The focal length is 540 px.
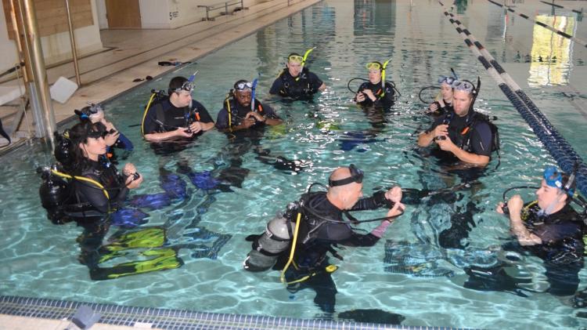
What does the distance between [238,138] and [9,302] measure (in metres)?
3.39

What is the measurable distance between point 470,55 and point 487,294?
30.5ft

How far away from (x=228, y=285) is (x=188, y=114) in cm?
274

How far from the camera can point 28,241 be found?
3.93 metres

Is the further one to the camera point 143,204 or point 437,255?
point 143,204

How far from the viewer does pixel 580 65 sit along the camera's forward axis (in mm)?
10531

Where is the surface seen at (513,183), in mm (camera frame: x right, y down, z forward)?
(1927, 164, 4750)

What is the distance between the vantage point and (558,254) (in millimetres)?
3283

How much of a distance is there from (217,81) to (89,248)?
588cm

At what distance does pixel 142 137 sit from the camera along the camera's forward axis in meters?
6.20

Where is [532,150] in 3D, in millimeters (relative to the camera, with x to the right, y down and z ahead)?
(2456, -153, 5578)

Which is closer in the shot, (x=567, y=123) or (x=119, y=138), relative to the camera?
(x=119, y=138)

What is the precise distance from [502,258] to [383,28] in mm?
13622

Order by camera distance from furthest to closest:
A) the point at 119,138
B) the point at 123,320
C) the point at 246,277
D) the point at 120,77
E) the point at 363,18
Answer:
the point at 363,18 > the point at 120,77 > the point at 119,138 > the point at 246,277 > the point at 123,320

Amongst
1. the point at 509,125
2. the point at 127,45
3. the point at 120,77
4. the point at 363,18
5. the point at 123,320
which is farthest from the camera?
the point at 363,18

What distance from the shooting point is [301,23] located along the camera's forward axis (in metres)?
17.9

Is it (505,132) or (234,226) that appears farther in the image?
(505,132)

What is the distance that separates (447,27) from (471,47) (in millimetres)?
4747

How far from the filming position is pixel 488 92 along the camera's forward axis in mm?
8195

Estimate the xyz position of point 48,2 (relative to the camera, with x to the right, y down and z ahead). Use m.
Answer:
(-5.00, -3.30, 11.07)

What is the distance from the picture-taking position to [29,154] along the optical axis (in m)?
5.71

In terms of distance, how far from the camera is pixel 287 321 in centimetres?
271

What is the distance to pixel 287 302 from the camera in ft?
10.5
